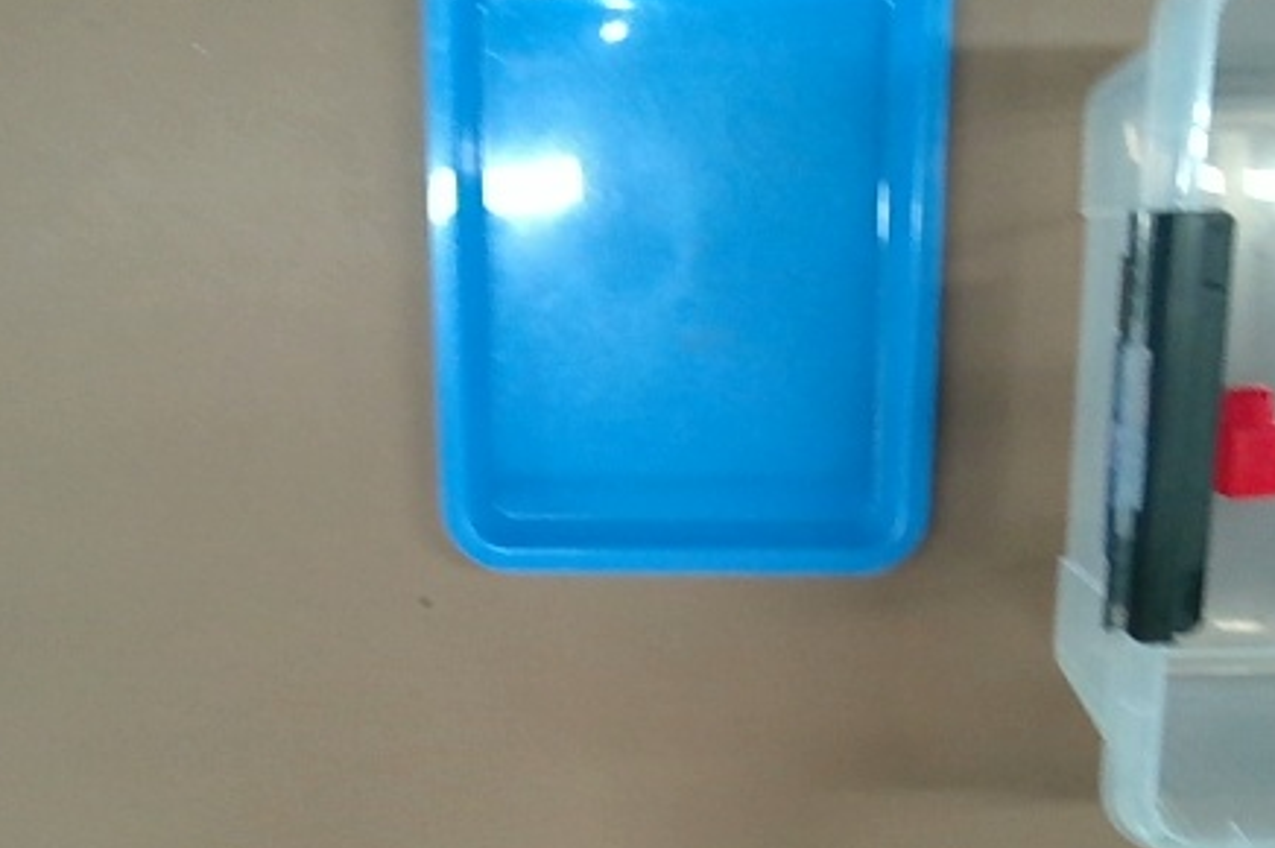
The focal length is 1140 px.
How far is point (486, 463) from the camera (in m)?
0.632
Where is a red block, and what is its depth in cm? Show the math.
Pixel: (1253, 445)
Opposite edges: (1254, 384), (1254, 498)
Span in the image = 498 - 384 = 114 px
Actual span ≈ 6.1 cm
Depth = focal length * actual span / span in the image = 1140 * 6.1 / 114 = 61.0 cm
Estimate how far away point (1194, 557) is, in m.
0.469
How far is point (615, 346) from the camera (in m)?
0.624
